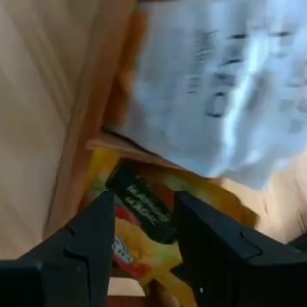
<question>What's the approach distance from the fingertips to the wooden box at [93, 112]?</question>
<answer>0.036 meters</answer>
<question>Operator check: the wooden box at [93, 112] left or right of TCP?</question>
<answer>Left</answer>
